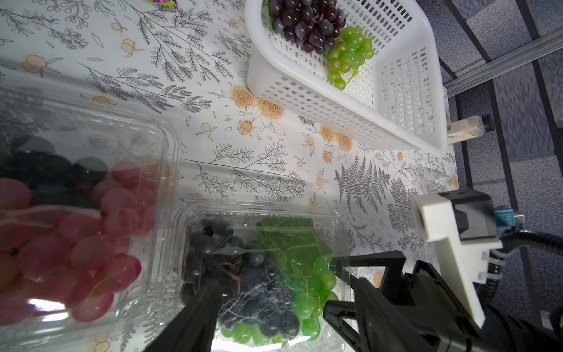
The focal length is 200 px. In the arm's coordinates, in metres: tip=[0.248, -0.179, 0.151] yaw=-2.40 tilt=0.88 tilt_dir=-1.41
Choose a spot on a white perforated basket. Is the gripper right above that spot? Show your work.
White perforated basket: at (390, 103)
Going straight down, the gripper lands at: (233, 263)
Offset right in the picture ≈ 0.309 m
Offset up in the picture ≈ 0.243 m
Picture right, in the arm's axes = (cos(yaw), sin(yaw)) = (cos(-2.40), sin(-2.40)) = (-0.737, -0.675)
Picture up, in the arm's axes = (-sin(yaw), cos(yaw)) = (0.675, -0.737)
Move = offset right × picture right + offset up × picture up = 0.309 × (-0.737, -0.675) + 0.243 × (0.675, -0.737) = (-0.064, -0.388) m
Goal = tip + move = (0.248, -0.179) + (-0.064, -0.388) = (0.184, -0.567) m
Length of the move = √((-0.064)² + (-0.388)²) = 0.393 m
Lined up (within 0.02 m)? 0.393 ≥ 0.02, so no
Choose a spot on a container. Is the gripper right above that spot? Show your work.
Container: at (96, 252)
Going straight down, the gripper lands at: (233, 263)
Offset right in the picture ≈ -0.082 m
Offset up in the picture ≈ 0.014 m
Picture right, in the arm's axes = (cos(yaw), sin(yaw)) = (cos(-2.40), sin(-2.40)) = (-0.737, -0.675)
Picture up, in the arm's axes = (-sin(yaw), cos(yaw)) = (0.675, -0.737)
Move = offset right × picture right + offset up × picture up = -0.082 × (-0.737, -0.675) + 0.014 × (0.675, -0.737) = (0.070, 0.045) m
Goal = tip + move = (0.248, -0.179) + (0.070, 0.045) = (0.318, -0.134) m
Length of the move = √(0.070² + 0.045²) = 0.083 m
Lined up (within 0.02 m)? 0.083 ≥ 0.02, so no
